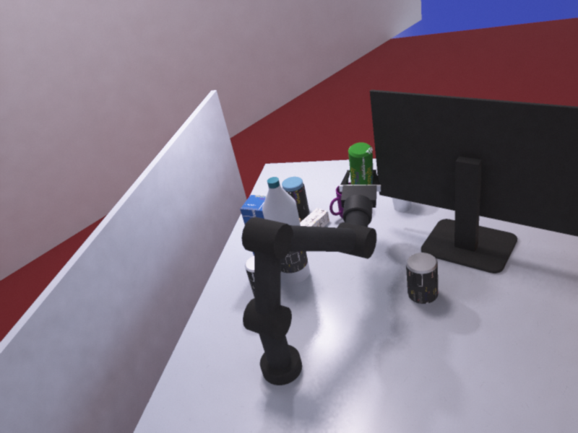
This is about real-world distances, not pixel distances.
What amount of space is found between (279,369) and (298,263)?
32.0 centimetres

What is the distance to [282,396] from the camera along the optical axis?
1092 millimetres

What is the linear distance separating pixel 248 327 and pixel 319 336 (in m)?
0.236

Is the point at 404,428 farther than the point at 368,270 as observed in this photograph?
No

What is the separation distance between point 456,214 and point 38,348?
1.017 meters

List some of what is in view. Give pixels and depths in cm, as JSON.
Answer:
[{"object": "monitor", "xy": [478, 168], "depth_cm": 118.8}, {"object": "jar", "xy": [360, 164], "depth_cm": 127.9}, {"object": "can", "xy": [422, 278], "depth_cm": 117.8}]

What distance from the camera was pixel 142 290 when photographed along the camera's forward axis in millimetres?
1350

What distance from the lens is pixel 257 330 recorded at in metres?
1.032

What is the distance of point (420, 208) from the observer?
154.9 cm

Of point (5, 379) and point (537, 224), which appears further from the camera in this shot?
point (537, 224)

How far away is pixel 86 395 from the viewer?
112.8 centimetres

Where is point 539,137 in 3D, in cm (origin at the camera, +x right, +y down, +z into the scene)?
(54.4, -17.2, 108.8)

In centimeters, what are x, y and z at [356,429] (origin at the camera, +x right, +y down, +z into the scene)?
(13.5, 42.5, 100.0)

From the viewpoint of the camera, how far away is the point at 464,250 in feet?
4.419

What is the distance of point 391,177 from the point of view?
1.389 metres

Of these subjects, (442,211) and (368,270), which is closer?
(368,270)

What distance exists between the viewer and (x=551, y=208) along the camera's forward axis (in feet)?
3.822

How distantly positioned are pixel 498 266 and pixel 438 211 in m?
0.296
